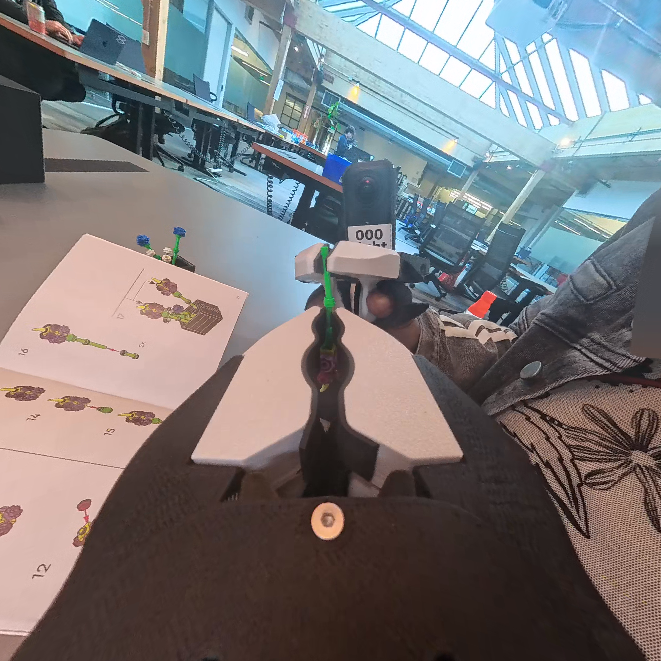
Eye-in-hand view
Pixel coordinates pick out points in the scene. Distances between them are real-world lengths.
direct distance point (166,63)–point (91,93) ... 1.3 m
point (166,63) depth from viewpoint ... 4.3 m
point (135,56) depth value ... 2.7 m
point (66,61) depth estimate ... 1.6 m
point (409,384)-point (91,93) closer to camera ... point (409,384)
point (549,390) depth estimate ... 0.2 m
